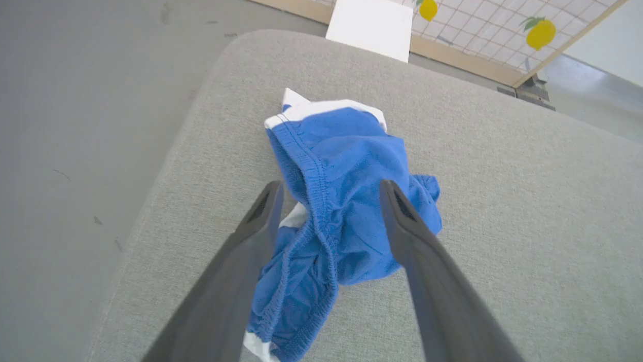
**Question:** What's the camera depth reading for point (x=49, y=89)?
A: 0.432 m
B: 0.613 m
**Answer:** B

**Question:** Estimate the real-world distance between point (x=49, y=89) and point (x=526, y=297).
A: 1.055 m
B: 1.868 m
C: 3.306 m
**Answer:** A

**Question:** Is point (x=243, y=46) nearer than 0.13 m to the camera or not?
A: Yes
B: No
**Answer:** B

